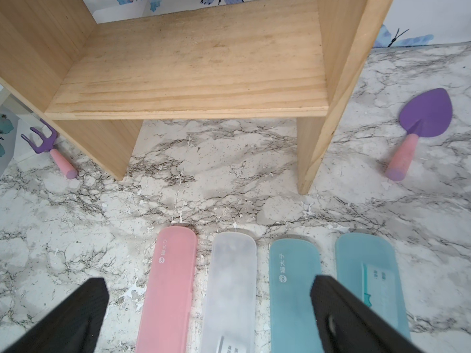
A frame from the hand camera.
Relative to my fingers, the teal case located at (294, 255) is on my right.
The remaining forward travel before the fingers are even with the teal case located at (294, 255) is 0.191 m.
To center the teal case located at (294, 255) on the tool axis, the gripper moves 0.142 m right and 0.185 m down.
